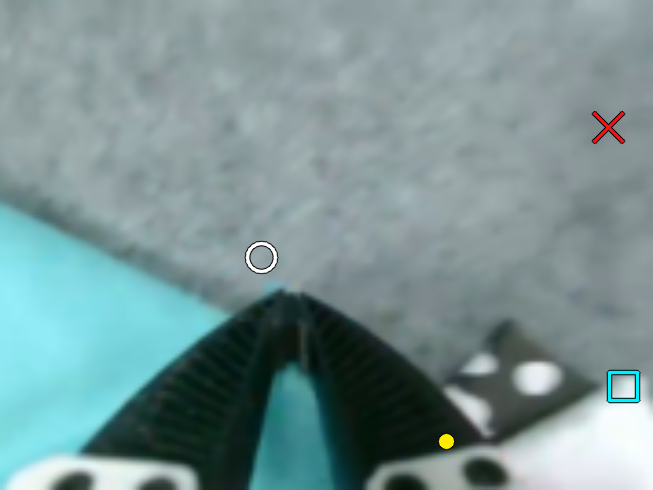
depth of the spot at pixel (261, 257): 13 cm
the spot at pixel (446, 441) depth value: 9 cm
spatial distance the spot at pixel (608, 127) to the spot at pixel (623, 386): 7 cm
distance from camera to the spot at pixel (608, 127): 14 cm
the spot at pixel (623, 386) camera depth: 14 cm
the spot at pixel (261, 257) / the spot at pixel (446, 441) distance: 7 cm
